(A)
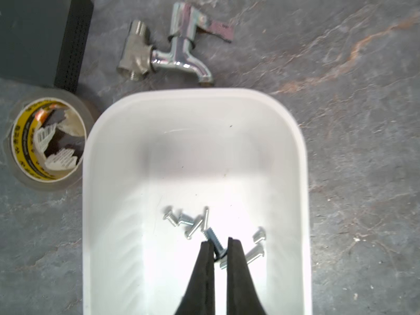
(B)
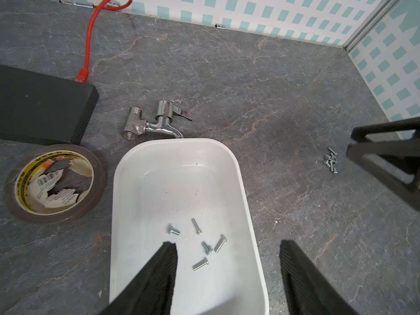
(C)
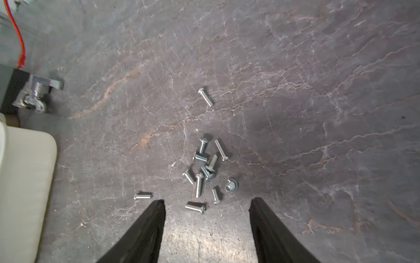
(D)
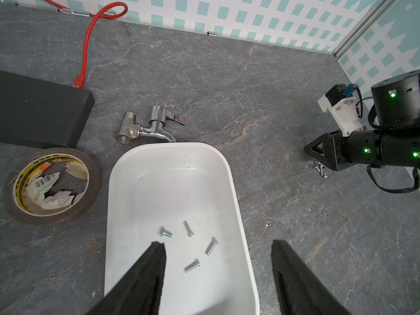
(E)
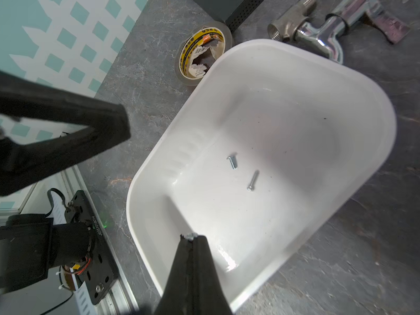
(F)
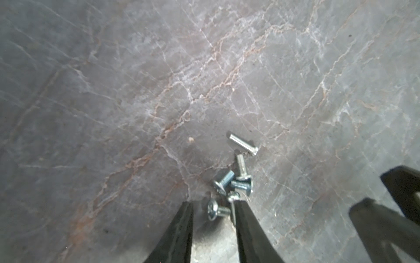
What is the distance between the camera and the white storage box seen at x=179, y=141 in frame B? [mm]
In camera coordinates, the white storage box seen at x=179, y=141 in frame B has a depth of 256 mm.
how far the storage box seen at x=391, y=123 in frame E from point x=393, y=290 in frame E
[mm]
Going straight from the storage box seen at x=391, y=123 in frame E to point x=393, y=290 in frame E covers 128 mm.
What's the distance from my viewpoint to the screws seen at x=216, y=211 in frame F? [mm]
The screws seen at x=216, y=211 in frame F lies at roughly 100 mm from the camera.
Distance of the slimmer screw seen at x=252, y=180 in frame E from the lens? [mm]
Along the camera's viewing axis, the slimmer screw seen at x=252, y=180 in frame E is 218 mm out.
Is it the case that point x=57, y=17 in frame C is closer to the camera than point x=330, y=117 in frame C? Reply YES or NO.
NO
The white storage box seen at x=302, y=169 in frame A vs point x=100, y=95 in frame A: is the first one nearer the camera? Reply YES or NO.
YES
